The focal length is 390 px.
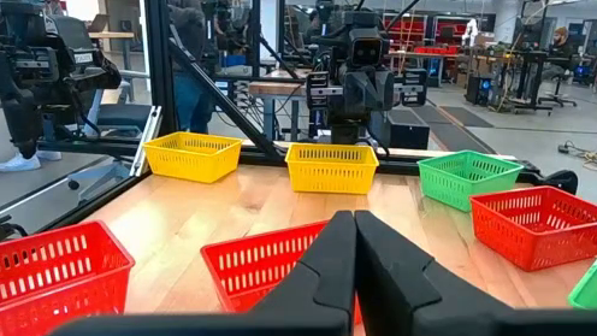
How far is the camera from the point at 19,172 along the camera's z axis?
10.309ft

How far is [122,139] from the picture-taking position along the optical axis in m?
0.876

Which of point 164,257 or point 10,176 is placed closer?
point 164,257

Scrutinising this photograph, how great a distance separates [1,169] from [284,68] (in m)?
2.469

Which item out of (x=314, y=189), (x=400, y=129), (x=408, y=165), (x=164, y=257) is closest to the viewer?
(x=164, y=257)

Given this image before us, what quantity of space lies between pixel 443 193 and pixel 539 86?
15.796ft

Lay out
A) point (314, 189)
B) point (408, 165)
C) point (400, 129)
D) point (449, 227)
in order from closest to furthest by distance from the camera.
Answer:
point (449, 227) < point (314, 189) < point (408, 165) < point (400, 129)

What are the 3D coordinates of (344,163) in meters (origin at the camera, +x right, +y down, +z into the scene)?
(0.077, -0.008, 0.635)

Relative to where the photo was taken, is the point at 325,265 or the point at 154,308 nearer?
the point at 325,265

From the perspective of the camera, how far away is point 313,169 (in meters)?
0.650

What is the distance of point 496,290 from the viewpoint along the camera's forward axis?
401 millimetres

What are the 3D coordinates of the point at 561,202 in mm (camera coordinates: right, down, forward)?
(376, 50, 528)

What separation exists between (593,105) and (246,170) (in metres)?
5.213

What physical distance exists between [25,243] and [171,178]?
13.37 inches

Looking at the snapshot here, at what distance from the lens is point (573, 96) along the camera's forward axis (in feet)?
15.062

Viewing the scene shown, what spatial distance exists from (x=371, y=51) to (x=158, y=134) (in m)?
0.468

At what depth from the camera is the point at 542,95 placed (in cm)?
468.4

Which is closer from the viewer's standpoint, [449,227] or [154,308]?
[154,308]

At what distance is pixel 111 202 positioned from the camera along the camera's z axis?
0.619m

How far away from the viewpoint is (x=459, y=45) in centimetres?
478.3

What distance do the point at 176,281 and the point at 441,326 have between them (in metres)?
0.412

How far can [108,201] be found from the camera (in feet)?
2.093

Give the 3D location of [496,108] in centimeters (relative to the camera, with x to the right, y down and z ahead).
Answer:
(261.5, -77.8, 493.3)
